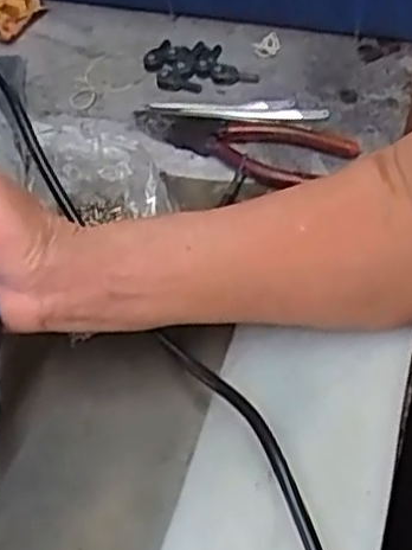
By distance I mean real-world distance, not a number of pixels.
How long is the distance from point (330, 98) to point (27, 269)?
25.8cm

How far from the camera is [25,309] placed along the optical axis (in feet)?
1.294

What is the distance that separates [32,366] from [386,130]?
0.265 metres

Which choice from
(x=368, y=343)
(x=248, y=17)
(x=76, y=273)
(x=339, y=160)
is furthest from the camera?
(x=248, y=17)

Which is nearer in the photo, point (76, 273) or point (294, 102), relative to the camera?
point (76, 273)

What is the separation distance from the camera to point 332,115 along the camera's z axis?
0.528 m

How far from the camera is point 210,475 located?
0.396 metres

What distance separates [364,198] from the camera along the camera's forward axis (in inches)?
15.39

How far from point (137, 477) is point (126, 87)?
283mm

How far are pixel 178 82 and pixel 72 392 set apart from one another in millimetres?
239

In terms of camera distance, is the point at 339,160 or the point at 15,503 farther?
the point at 339,160

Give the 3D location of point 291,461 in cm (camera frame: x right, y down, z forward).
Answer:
(4.1, 8.8, 39.7)

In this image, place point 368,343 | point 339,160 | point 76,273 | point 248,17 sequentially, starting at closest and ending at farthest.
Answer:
point 76,273 < point 368,343 < point 339,160 < point 248,17

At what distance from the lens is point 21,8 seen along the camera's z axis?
60.4 centimetres

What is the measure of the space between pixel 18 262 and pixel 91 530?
0.133 m

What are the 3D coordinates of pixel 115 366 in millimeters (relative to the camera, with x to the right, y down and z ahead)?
(-50, 50, 451)

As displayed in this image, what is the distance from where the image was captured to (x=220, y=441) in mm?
404

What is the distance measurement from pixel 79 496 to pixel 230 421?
0.273 ft

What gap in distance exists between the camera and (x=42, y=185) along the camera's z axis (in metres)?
0.461

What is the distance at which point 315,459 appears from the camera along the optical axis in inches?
15.64

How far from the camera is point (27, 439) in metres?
0.430

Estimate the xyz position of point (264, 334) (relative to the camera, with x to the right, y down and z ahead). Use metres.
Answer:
(0.031, 0.031, 0.431)

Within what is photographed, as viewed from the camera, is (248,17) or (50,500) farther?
(248,17)
